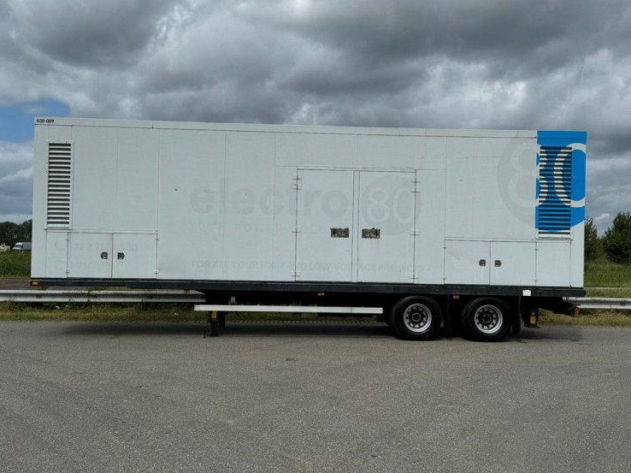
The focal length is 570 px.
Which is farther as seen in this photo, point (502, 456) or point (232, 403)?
point (232, 403)

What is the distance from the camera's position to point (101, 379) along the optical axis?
6.96 meters

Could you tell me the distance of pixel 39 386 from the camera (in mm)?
6607

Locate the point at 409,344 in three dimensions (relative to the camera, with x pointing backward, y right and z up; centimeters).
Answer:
(-1002, 164, -189)

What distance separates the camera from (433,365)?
26.6 ft

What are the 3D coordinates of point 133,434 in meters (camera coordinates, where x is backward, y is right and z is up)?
(-5.00, -1.60, -1.74)

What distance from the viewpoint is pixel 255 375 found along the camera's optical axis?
727 centimetres

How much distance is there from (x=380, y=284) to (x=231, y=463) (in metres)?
6.17

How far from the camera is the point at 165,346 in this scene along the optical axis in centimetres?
933

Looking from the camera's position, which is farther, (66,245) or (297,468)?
(66,245)

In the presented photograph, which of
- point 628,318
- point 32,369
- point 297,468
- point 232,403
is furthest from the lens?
point 628,318

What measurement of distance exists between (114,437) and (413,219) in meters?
6.72

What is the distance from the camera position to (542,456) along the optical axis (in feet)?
15.4

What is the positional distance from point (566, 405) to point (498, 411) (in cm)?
89

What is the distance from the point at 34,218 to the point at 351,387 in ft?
21.5

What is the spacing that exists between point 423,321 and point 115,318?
22.0 ft

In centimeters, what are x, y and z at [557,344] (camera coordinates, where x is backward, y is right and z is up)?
(-1025, 433, -193)

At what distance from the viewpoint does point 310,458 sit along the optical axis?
4542mm

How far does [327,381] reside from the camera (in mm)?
7024

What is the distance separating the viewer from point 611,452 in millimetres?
4799

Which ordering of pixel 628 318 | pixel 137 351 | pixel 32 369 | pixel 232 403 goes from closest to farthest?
1. pixel 232 403
2. pixel 32 369
3. pixel 137 351
4. pixel 628 318

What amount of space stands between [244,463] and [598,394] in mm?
4456

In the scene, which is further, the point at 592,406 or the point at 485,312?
the point at 485,312
